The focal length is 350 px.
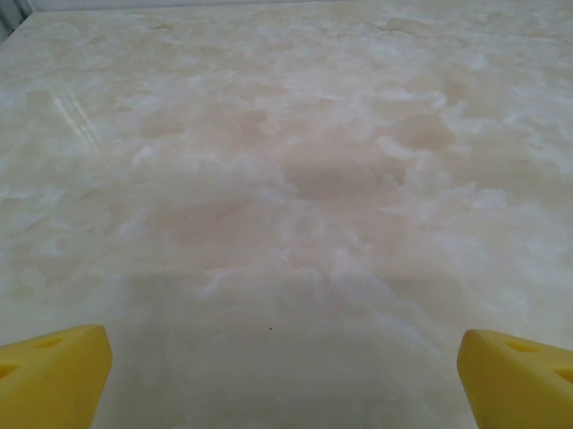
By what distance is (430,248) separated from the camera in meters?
0.174

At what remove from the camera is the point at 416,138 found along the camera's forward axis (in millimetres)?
221

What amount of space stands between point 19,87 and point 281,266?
0.269 m

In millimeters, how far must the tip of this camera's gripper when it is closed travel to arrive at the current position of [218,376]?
63

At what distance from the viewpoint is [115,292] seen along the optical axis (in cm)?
16.7

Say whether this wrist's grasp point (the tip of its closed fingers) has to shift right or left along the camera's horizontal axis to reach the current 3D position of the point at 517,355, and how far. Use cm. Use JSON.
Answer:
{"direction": "right", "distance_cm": 5.0}

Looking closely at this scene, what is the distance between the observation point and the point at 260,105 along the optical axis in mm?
249

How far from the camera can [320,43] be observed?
299mm

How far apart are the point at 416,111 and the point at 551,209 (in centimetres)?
10.1

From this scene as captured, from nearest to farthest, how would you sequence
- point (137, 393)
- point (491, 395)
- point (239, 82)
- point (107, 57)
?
point (491, 395), point (137, 393), point (239, 82), point (107, 57)

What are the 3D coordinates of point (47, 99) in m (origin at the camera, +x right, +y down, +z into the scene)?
(-0.179, -0.090, 0.267)

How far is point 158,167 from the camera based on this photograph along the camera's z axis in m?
0.216

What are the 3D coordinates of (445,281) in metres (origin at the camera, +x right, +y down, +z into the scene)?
(0.076, 0.030, 0.163)

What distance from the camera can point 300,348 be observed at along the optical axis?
0.147 m

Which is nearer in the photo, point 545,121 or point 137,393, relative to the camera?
point 137,393

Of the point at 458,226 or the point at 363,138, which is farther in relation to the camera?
the point at 363,138

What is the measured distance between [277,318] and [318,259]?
0.036m

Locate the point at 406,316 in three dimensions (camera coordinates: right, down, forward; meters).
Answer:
(0.055, 0.044, 0.154)

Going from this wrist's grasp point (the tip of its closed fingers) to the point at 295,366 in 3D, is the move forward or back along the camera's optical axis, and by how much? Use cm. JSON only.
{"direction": "forward", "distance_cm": 4.9}

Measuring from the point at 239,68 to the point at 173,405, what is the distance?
0.241 metres

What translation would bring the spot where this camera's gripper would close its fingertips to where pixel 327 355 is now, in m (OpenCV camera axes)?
(0.018, 0.023, 0.051)

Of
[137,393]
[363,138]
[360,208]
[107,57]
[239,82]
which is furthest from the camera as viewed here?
[107,57]

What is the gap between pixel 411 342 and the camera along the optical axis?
0.482ft

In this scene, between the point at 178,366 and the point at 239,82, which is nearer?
the point at 178,366

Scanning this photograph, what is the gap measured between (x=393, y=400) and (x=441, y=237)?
0.084 metres

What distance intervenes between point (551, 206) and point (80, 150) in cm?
28.2

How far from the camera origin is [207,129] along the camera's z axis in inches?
9.29
